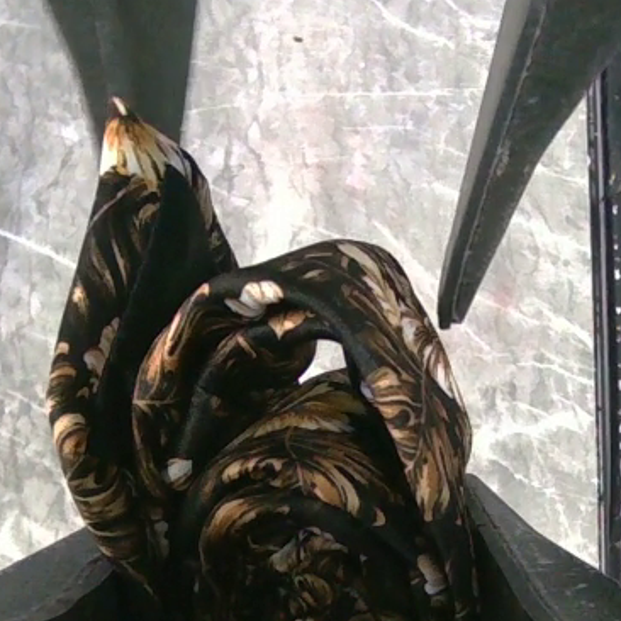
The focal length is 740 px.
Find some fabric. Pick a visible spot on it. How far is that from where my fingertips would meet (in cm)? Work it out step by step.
Where the fingertips would meet: pixel (329, 486), depth ~ 14.9 cm
Fabric: pixel (263, 487), depth ~ 9.7 cm
Ahead = object depth - fingertip depth = 9.7 - 14.9 = -5.2 cm
Right of the fingertips ~ -0.7 cm
Down from the fingertips ~ -0.6 cm
Total distance = sqrt(ahead**2 + right**2 + down**2) = sqrt((-5.2)**2 + (-0.7)**2 + (-0.6)**2) = 5.3 cm
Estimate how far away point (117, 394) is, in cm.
9.2
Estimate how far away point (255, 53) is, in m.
0.428
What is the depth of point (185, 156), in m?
0.111
